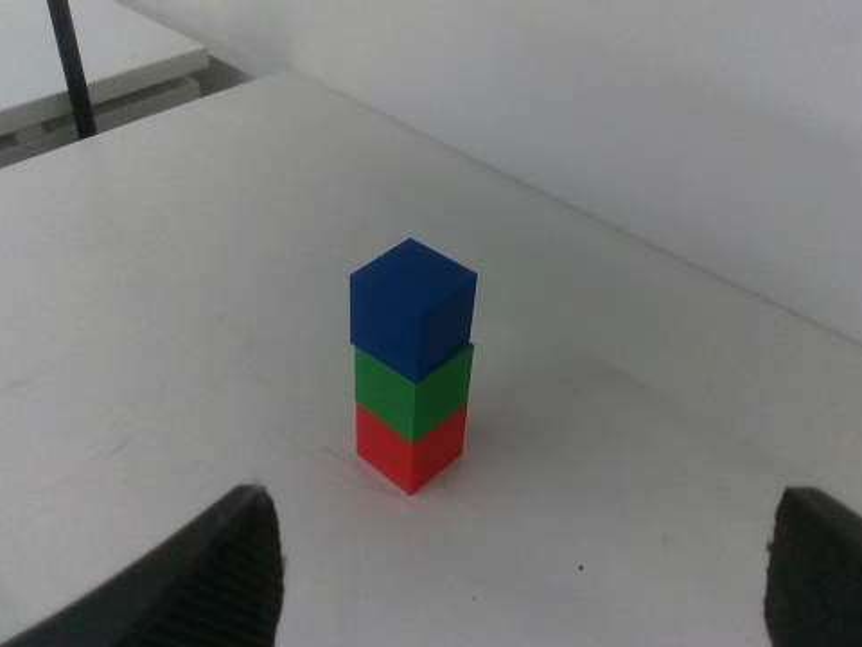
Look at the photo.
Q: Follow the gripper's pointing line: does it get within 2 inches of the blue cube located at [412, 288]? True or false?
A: false
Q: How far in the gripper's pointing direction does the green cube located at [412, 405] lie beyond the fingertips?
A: 12.8 inches
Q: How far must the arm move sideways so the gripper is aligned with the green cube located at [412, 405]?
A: 1.9 inches to the left
